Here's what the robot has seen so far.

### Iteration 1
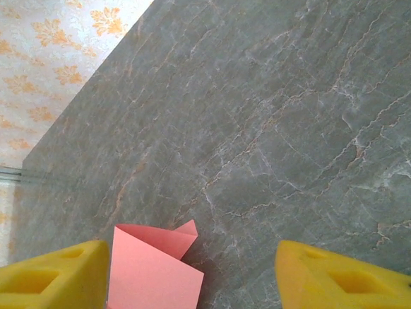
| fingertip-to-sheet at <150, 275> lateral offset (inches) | left: 1.5 |

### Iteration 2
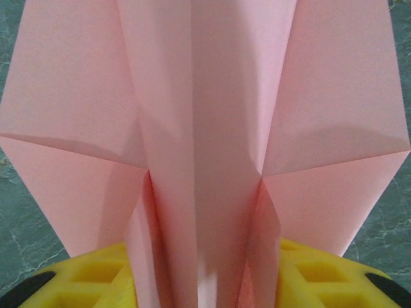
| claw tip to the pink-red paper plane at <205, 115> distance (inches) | 2.1 |
